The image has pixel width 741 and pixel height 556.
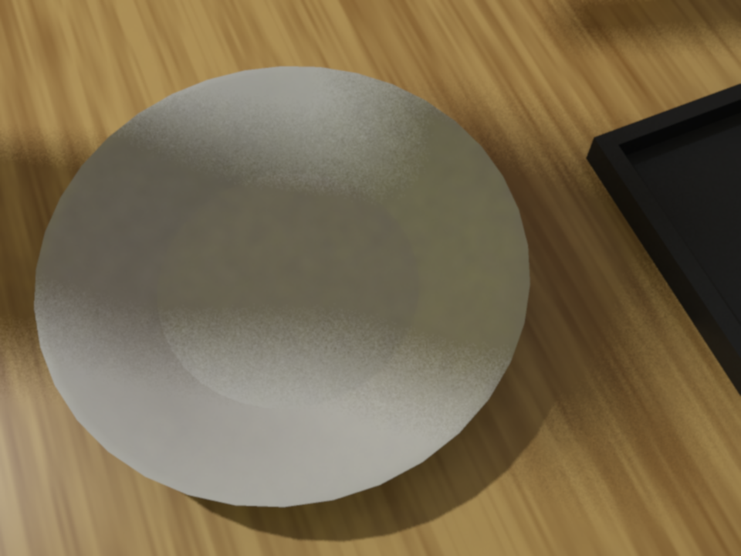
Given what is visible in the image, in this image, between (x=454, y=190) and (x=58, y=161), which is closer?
(x=454, y=190)

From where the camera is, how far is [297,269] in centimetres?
30.3

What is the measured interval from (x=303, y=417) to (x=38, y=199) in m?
0.14

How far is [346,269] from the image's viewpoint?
0.30 m

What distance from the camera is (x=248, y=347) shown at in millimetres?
290

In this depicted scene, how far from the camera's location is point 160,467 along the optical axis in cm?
25.3

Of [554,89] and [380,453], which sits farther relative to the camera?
[554,89]

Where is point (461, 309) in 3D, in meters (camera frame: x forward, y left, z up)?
(0.287, -0.031, -0.011)

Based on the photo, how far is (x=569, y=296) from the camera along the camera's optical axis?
0.990 feet

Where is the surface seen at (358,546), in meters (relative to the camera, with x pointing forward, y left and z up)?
(0.264, 0.004, -0.083)

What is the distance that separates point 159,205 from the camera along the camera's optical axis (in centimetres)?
31.0

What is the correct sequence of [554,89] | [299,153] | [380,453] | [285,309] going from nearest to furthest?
[380,453] → [285,309] → [299,153] → [554,89]

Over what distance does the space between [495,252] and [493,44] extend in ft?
0.36

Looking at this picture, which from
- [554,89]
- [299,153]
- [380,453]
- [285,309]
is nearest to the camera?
[380,453]

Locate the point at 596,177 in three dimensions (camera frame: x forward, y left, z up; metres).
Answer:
(0.324, -0.086, 0.038)

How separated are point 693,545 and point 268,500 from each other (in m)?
0.13

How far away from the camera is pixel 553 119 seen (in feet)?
1.10

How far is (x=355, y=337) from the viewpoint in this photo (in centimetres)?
29.1

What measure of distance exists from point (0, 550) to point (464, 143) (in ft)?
0.67

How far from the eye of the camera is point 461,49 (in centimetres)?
35.3

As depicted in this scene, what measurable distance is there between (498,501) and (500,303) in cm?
6.3

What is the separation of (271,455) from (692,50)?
0.24 m

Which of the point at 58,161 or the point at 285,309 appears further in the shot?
the point at 58,161
